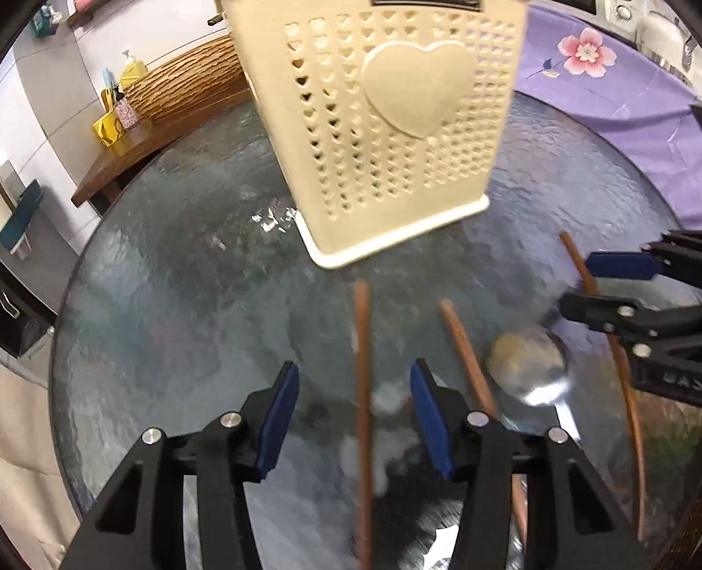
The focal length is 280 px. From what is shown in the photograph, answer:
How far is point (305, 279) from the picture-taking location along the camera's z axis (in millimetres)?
173

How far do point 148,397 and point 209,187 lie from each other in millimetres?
213

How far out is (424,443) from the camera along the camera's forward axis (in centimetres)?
11.3

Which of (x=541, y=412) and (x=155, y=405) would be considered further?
(x=155, y=405)

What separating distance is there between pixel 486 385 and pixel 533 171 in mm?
215

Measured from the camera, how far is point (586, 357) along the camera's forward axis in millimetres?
119

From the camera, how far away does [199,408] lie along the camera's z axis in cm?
13.4

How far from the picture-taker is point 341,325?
0.153 metres

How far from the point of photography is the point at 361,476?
10.8cm

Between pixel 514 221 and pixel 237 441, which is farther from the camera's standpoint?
pixel 514 221

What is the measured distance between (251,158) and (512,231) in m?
0.268

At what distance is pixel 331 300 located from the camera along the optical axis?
16.3cm

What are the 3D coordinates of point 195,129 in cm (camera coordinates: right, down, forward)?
(-27.6, -27.8, 39.2)

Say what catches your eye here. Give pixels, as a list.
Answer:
- glass table (172, 267)

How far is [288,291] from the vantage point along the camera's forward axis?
0.170 m

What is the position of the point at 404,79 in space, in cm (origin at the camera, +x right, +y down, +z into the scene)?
(2.1, -8.4, 9.2)

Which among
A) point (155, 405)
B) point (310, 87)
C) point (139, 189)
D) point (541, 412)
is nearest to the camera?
point (310, 87)

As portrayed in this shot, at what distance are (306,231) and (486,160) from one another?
0.127 metres
